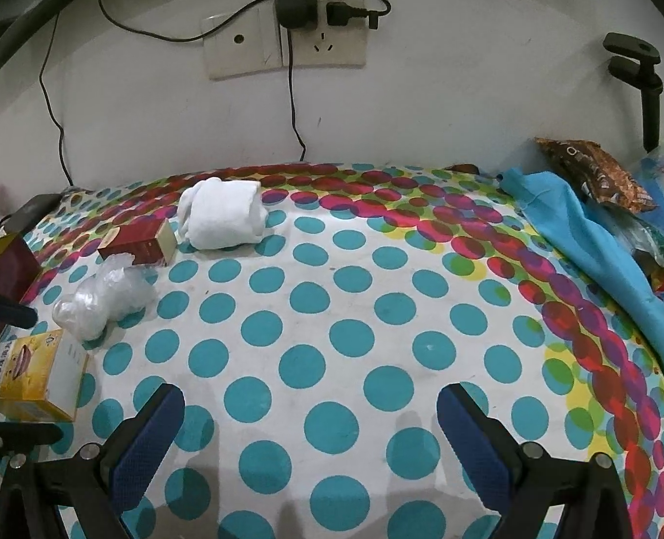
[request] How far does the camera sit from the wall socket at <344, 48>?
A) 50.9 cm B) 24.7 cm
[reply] B
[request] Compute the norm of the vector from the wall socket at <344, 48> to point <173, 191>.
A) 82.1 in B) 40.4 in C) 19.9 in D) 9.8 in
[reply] D
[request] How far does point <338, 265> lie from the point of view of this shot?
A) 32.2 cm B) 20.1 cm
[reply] B
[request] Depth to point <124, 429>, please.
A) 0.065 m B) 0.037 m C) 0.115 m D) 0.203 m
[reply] A
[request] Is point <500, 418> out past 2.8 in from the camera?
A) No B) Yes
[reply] B
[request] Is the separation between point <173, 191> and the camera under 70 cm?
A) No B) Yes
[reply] B
